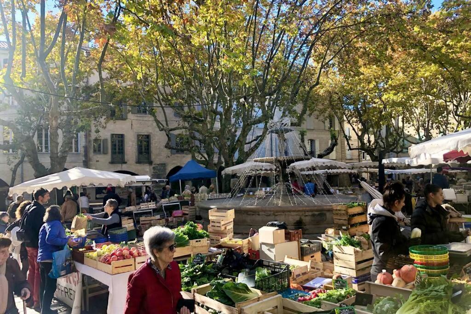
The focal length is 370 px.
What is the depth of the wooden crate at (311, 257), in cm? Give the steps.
Edge pixels: (301, 258), (321, 257)
Actual size ~ 36.5 cm
Size in pixels = sqrt((321 - 301)**2 + (258 - 257)**2) = 20 px
Distance = focal length * actual size / size in pixels = 370 * 36.5 / 20 = 675.2 cm
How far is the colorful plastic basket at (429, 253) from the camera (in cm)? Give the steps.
Edge pixels: (409, 254), (448, 254)
Actual size ~ 36.0 cm
Size in pixels = 448 - 409 = 39 px
Distance = focal length * actual size / size in pixels = 370 * 36.0 / 39 = 341.5 cm
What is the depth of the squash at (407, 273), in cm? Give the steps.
Edge pixels: (407, 264), (407, 283)
Actual size ~ 17.4 cm
Size in pixels = 283 - 264 = 19 px
Distance = focal length * actual size / size in pixels = 370 * 17.4 / 19 = 338.8 cm
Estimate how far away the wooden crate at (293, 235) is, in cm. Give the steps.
Edge pixels: (284, 235), (302, 235)
Actual size ~ 30.8 cm
Size in pixels = 302 - 284 = 18 px
Distance = focal length * actual size / size in pixels = 370 * 30.8 / 18 = 633.1 cm
